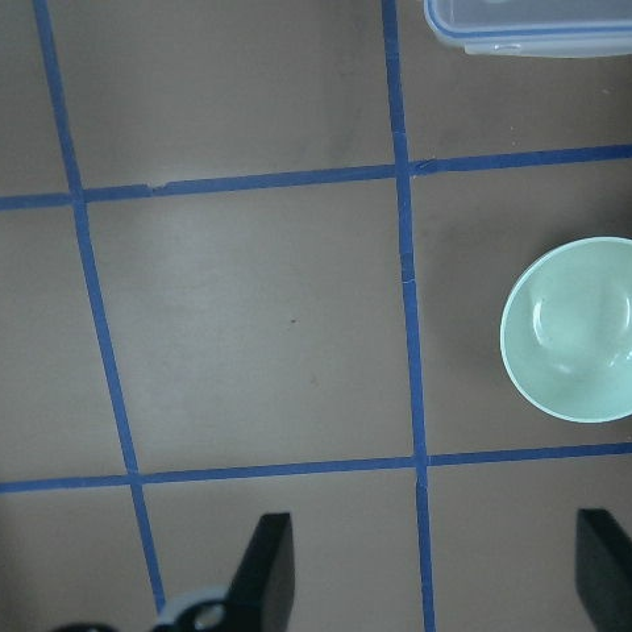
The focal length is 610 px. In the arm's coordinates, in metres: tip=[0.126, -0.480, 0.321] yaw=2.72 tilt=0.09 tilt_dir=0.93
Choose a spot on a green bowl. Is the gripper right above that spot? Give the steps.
Green bowl: at (599, 315)
Going straight down, the gripper lands at: (411, 308)
Gap right in the picture ≈ 0.145 m
Gap up in the picture ≈ -0.007 m
Picture right, in the arm's axes = (cos(yaw), sin(yaw)) = (cos(2.72), sin(2.72)) = (-0.912, 0.409)
Picture up, in the arm's axes = (-sin(yaw), cos(yaw)) = (-0.409, -0.912)
Move = gap right × picture right + gap up × picture up = 0.145 × (-0.912, 0.409) + (-0.007) × (-0.409, -0.912) = (-0.129, 0.066) m
Goal = tip + move = (0.126, -0.480) + (-0.129, 0.066) = (-0.003, -0.414) m
Distance to move = √((-0.129)² + 0.066²) = 0.145 m
Lined up (within 0.02 m)? 0.145 ≥ 0.02, so no
